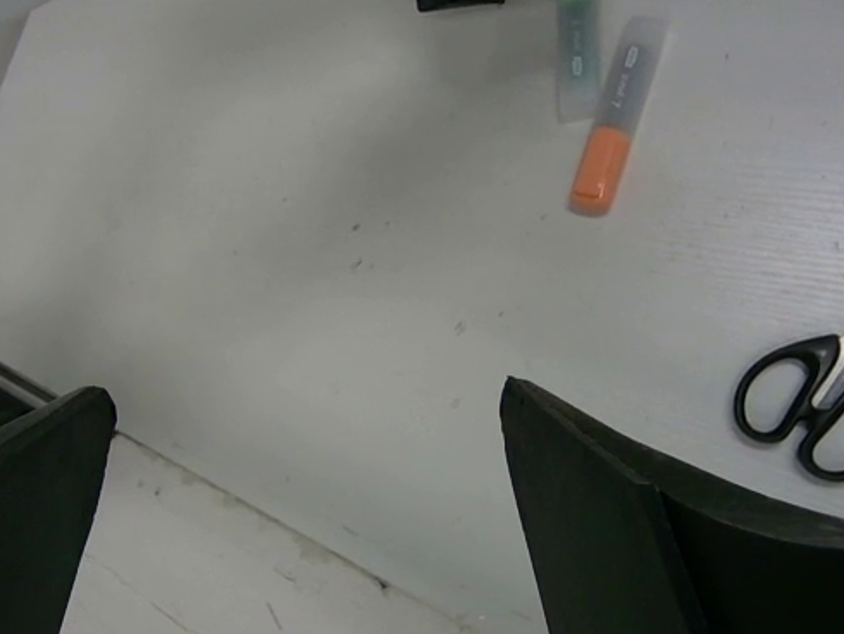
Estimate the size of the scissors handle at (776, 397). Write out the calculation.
Physical span ≈ 5.2 cm
Edge pixels: (759, 442), (799, 341)
Apparent span = sqrt((799 - 759)^2 + (442 - 341)^2) = 109 px
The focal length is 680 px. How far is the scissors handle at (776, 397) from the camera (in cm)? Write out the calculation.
Distance = focal length * physical span / apparent span = 680 * 5.2 / 109 = 32.4 cm
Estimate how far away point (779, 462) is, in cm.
32.1
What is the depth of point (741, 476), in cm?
32.8
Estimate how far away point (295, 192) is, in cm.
51.2
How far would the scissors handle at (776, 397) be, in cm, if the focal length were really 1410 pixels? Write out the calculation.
Distance = focal length * physical span / apparent span = 1410 * 5.2 / 109 = 67.3 cm
